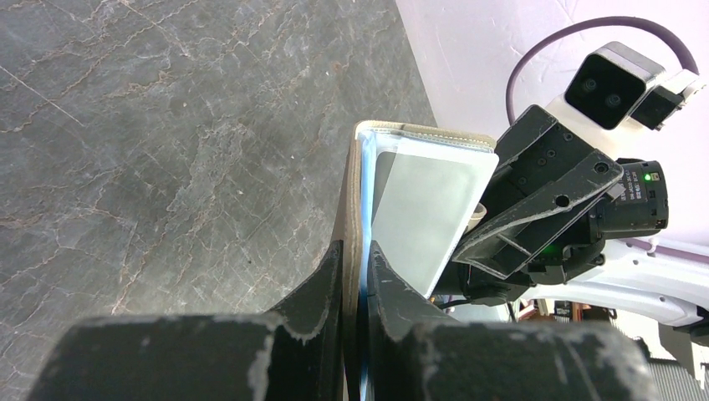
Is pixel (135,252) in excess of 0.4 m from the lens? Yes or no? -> No.
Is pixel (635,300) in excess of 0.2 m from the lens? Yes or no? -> Yes.
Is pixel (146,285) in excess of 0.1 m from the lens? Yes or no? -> Yes.
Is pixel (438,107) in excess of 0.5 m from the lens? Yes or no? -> Yes.
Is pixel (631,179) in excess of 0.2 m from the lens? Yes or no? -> Yes.
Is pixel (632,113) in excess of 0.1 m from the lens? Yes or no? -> Yes.
